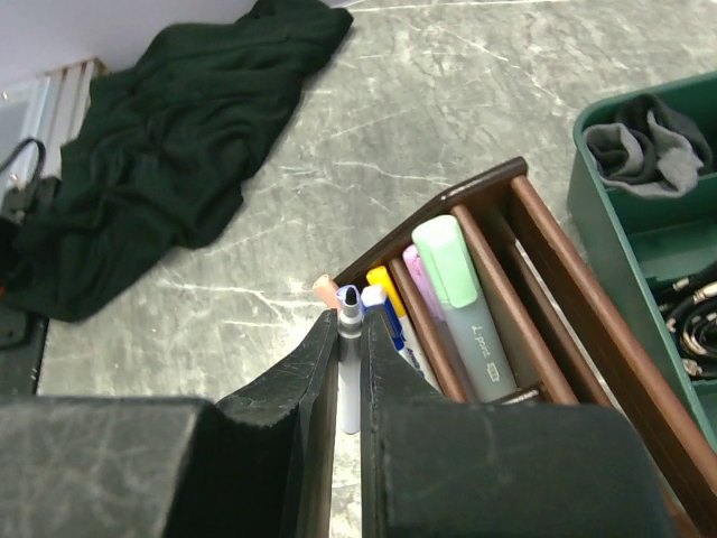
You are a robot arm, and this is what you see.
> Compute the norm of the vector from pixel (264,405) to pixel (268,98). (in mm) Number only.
428
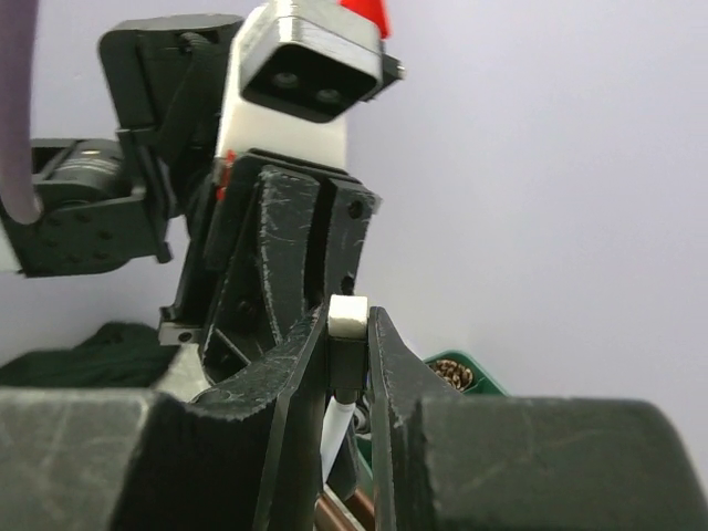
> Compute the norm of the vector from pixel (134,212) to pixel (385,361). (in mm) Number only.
177
